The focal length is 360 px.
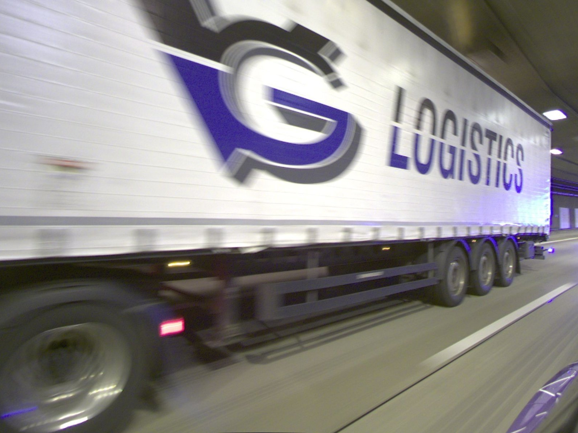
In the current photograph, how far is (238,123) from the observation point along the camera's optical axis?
2901 mm

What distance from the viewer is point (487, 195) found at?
6688 millimetres

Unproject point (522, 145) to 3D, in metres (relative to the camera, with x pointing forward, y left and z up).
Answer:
(8.12, -5.01, 1.48)

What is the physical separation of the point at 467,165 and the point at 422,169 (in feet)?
5.05

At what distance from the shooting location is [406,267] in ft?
22.4

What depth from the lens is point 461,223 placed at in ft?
19.2

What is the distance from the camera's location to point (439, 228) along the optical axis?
5361mm

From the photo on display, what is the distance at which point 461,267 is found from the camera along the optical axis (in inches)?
248

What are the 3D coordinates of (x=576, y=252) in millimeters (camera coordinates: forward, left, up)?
(14730, -11033, -1329)

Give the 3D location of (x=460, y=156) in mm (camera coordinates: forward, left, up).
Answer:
(5882, -2690, 914)

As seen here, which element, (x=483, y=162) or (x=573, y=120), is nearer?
(x=483, y=162)

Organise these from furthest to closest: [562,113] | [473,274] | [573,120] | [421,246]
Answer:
[573,120]
[562,113]
[473,274]
[421,246]

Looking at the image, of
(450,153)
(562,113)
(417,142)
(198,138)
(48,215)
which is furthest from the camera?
(562,113)

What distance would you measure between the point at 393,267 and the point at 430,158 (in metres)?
2.55

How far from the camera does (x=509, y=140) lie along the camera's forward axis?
7494 mm

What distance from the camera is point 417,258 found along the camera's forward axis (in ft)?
20.1

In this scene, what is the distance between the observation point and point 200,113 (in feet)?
8.73

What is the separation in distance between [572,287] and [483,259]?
2.61m

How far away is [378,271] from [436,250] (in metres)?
2.96

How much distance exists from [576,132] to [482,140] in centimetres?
1401

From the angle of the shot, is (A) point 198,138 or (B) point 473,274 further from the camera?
(B) point 473,274

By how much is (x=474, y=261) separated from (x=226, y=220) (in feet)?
17.5

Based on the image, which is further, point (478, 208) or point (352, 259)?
point (352, 259)
